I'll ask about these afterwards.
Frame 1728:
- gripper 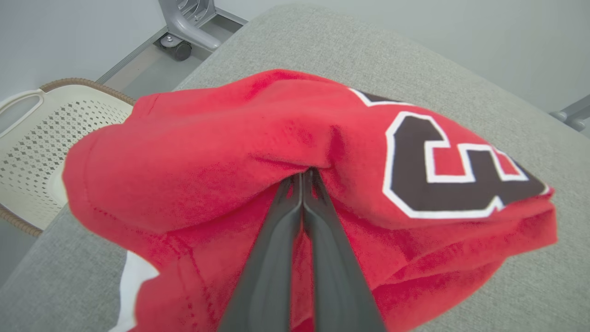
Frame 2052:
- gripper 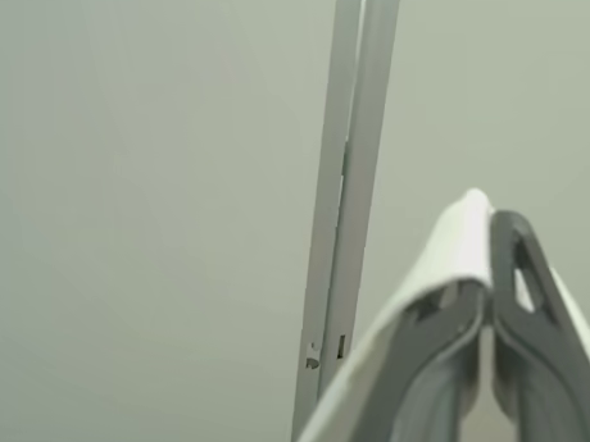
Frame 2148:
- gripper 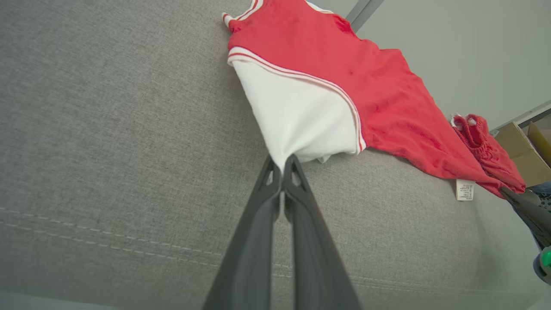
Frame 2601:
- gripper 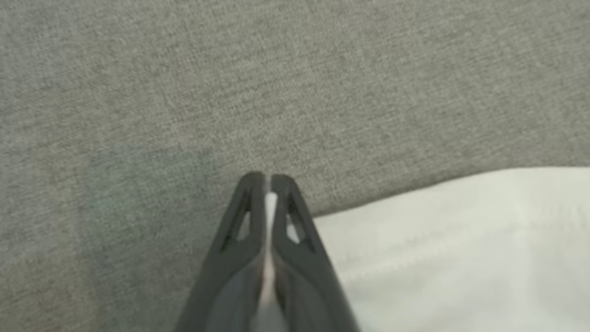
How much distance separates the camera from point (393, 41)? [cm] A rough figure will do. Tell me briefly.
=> Somewhere near 13 cm.
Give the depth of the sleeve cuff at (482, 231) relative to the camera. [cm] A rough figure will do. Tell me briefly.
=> Roughly 12 cm.
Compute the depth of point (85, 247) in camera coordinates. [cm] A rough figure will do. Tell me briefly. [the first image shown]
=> Point (85, 247) sits about 11 cm away.
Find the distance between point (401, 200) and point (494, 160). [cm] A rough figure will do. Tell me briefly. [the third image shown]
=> About 29 cm.
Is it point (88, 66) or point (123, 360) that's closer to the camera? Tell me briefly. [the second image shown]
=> Point (88, 66) is closer.
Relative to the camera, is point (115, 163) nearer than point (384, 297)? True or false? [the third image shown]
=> true
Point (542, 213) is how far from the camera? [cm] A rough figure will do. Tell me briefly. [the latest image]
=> 13 cm.
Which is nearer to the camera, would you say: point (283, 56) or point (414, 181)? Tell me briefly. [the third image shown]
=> I'd say point (283, 56).
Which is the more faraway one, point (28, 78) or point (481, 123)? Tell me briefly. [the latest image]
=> That would be point (481, 123).
